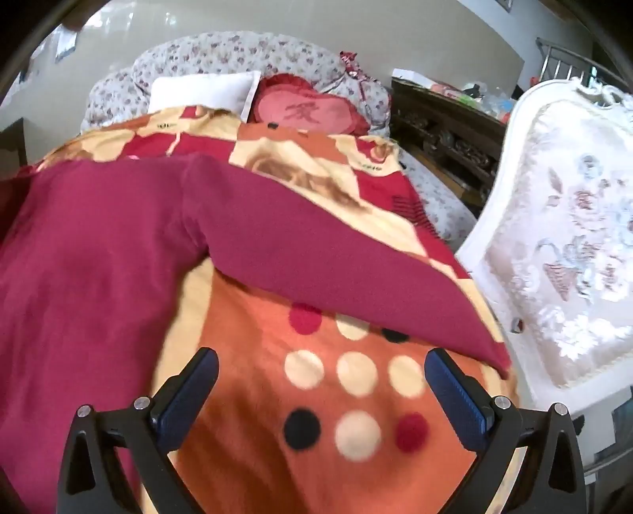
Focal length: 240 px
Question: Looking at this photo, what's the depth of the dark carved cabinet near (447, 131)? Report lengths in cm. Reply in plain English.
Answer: In camera coordinates, the dark carved cabinet near (447, 131) has a depth of 74.5 centimeters.

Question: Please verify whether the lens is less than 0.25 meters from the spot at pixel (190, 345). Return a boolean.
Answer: True

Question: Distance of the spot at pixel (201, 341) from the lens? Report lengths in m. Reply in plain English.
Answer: The camera is separated from the spot at pixel (201, 341) by 0.171 meters.

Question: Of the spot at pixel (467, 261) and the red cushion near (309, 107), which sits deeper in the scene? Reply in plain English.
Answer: Looking at the spot at pixel (467, 261) and the red cushion near (309, 107), the one further back is the red cushion near (309, 107).

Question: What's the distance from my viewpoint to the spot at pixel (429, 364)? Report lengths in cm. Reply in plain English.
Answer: Seen from the camera, the spot at pixel (429, 364) lies at a depth of 10.4 centimeters.

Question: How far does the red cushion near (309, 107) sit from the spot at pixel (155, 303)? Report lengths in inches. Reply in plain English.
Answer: The distance separating the spot at pixel (155, 303) and the red cushion near (309, 107) is roughly 31.3 inches.

